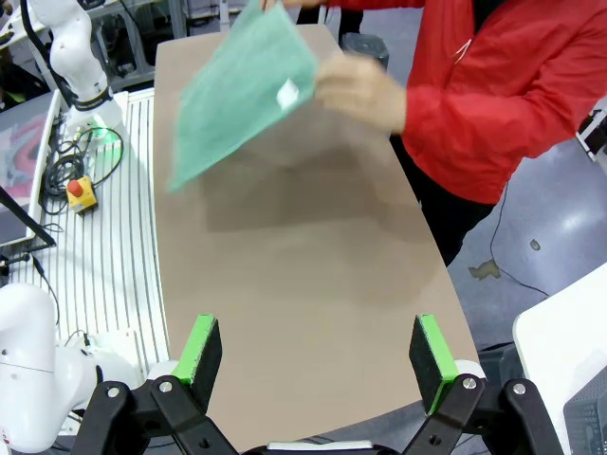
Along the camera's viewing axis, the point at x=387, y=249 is 72 centimetres out.
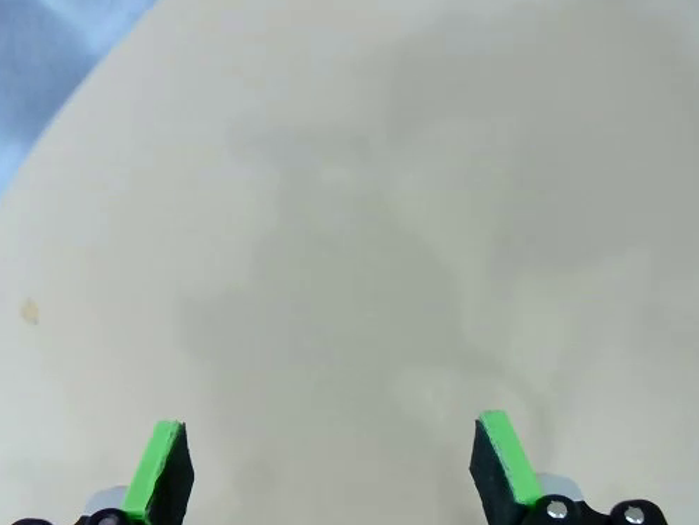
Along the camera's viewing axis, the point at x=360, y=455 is 27 centimetres out.
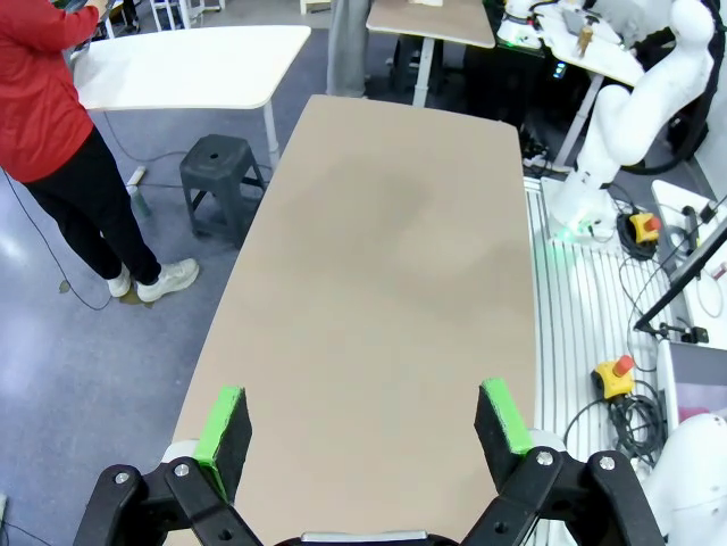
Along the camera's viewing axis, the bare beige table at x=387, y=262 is 81 centimetres out.
